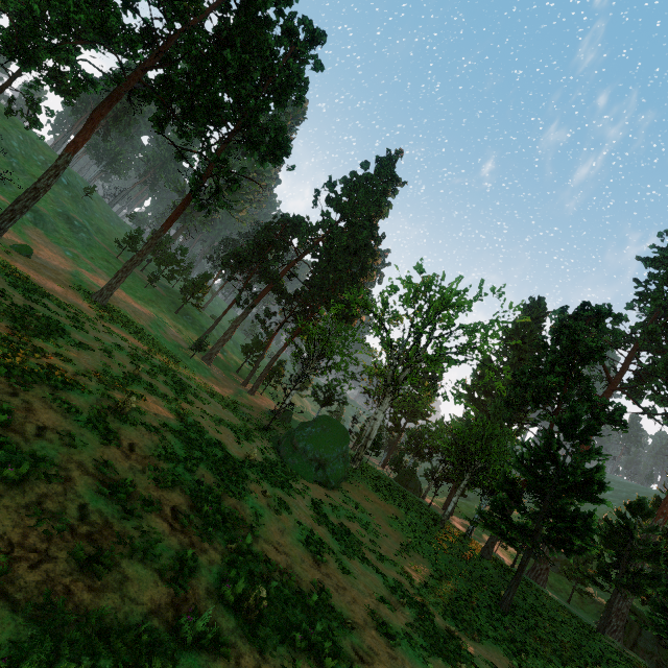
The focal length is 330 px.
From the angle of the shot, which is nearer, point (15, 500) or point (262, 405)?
point (15, 500)

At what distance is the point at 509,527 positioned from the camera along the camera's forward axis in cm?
2075

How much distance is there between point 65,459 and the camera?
864 centimetres

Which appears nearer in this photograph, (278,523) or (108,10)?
(278,523)

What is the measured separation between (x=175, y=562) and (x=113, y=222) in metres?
81.2

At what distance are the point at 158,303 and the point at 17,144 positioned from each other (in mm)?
34758

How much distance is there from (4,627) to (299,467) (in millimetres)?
22108

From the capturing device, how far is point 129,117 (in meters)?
71.5

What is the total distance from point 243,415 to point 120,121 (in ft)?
229

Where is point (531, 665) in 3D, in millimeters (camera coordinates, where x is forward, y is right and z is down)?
(16969, 10049, 16836)

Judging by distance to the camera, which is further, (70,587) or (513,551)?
(513,551)

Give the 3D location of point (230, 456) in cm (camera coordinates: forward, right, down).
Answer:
(1722, -535, 632)

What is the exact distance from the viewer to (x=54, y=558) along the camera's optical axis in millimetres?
6000

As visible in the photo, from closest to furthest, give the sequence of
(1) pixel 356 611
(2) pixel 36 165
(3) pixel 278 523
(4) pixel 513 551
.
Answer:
(1) pixel 356 611 < (3) pixel 278 523 < (4) pixel 513 551 < (2) pixel 36 165

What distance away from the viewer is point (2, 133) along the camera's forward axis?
50875 mm

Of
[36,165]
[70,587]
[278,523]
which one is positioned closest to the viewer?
[70,587]

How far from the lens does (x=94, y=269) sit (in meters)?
42.5

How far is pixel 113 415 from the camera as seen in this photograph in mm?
12672

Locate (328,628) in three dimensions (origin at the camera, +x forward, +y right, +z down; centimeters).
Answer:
(995, -17, 878)

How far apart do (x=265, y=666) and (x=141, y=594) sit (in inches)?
121

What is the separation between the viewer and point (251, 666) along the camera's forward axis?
683 centimetres

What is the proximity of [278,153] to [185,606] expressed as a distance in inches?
1340

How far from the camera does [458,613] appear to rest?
18.1 m
